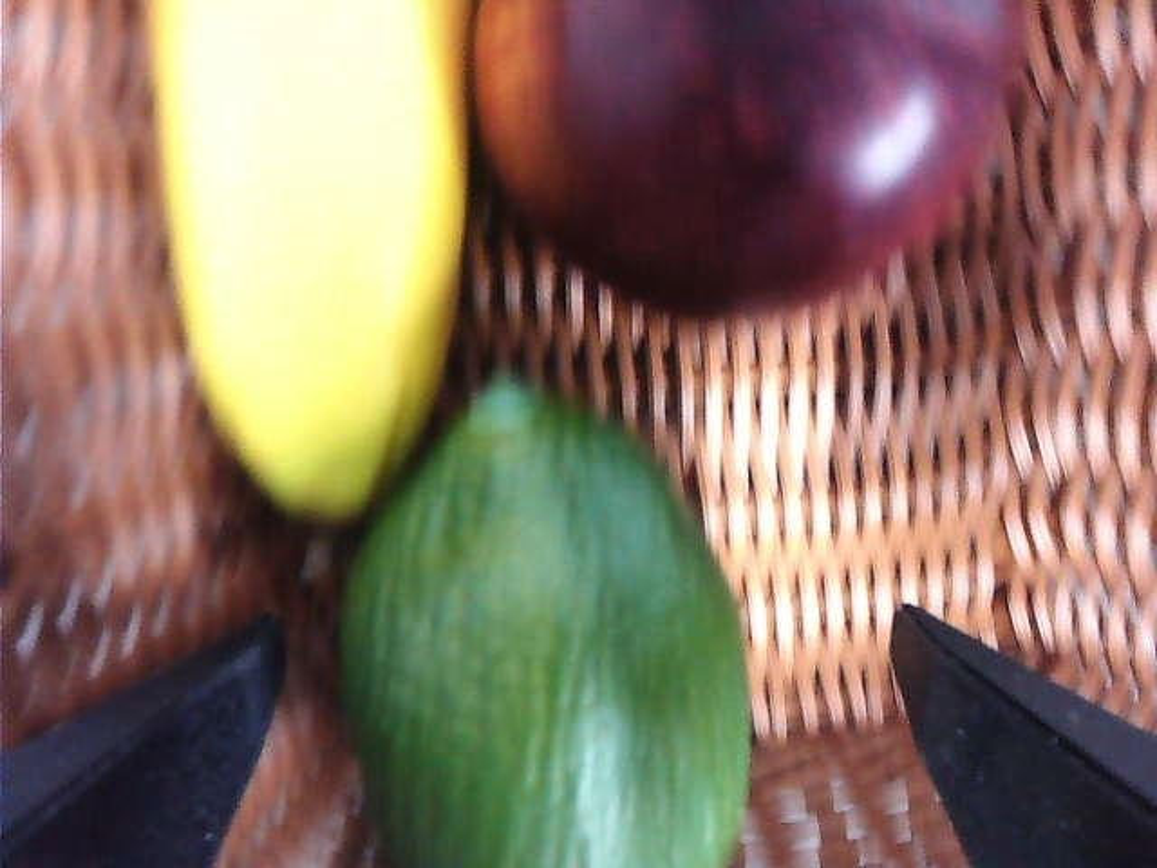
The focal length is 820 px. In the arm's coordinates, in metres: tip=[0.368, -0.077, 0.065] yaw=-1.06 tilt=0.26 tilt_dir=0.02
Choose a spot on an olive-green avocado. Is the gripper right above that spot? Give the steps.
Olive-green avocado: at (545, 633)
Spot straight below the gripper: (598, 632)
Gap right in the picture ≈ -0.009 m
Gap up in the picture ≈ 0.008 m
Picture right, in the arm's axes = (cos(yaw), sin(yaw)) = (cos(-1.06), sin(-1.06)) = (0.489, -0.872)
Picture up, in the arm's axes = (-sin(yaw), cos(yaw)) = (0.872, 0.489)
Move = gap right × picture right + gap up × picture up = -0.009 × (0.489, -0.872) + 0.008 × (0.872, 0.489) = (0.003, 0.012) m
New position = tip + move = (0.368, -0.077) + (0.003, 0.012) = (0.371, -0.065) m
Length of the move = √(0.003² + 0.012²) = 0.012 m
Lined up (within 0.02 m)? 0.012 < 0.02, so yes
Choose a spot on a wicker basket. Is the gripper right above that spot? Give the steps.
Wicker basket: at (868, 471)
Spot straight below the gripper: (598, 632)
Gap right in the picture ≈ 0.059 m
Gap up in the picture ≈ 0.016 m
Picture right, in the arm's axes = (cos(yaw), sin(yaw)) = (cos(-1.06), sin(-1.06)) = (0.489, -0.872)
Picture up, in the arm's axes = (-sin(yaw), cos(yaw)) = (0.872, 0.489)
Move = gap right × picture right + gap up × picture up = 0.059 × (0.489, -0.872) + 0.016 × (0.872, 0.489) = (0.043, -0.044) m
New position = tip + move = (0.368, -0.077) + (0.043, -0.044) = (0.411, -0.121) m
Length of the move = √(0.043² + (-0.044)²) = 0.062 m
Lined up (within 0.02 m)? 0.062 ≥ 0.02, so no
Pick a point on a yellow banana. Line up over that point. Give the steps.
Yellow banana: at (310, 237)
Spot straight below the gripper: (598, 632)
Gap right in the picture ≈ -0.037 m
Gap up in the picture ≈ 0.056 m
Picture right, in the arm's axes = (cos(yaw), sin(yaw)) = (cos(-1.06), sin(-1.06)) = (0.489, -0.872)
Picture up, in the arm's axes = (-sin(yaw), cos(yaw)) = (0.872, 0.489)
Move = gap right × picture right + gap up × picture up = -0.037 × (0.489, -0.872) + 0.056 × (0.872, 0.489) = (0.031, 0.060) m
New position = tip + move = (0.368, -0.077) + (0.031, 0.060) = (0.399, -0.017) m
Length of the move = √(0.031² + 0.060²) = 0.068 m
Already lined up (within 0.02 m)? 0.068 ≥ 0.02, so no
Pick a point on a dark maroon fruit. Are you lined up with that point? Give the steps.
Dark maroon fruit: at (742, 127)
Spot straight below the gripper: (598, 632)
Gap right in the picture ≈ 0.012 m
Gap up in the picture ≈ 0.067 m
Picture right, in the arm's axes = (cos(yaw), sin(yaw)) = (cos(-1.06), sin(-1.06)) = (0.489, -0.872)
Picture up, in the arm's axes = (-sin(yaw), cos(yaw)) = (0.872, 0.489)
Move = gap right × picture right + gap up × picture up = 0.012 × (0.489, -0.872) + 0.067 × (0.872, 0.489) = (0.064, 0.022) m
New position = tip + move = (0.368, -0.077) + (0.064, 0.022) = (0.432, -0.055) m
Length of the move = √(0.064² + 0.022²) = 0.068 m
Lined up (within 0.02 m)? 0.068 ≥ 0.02, so no
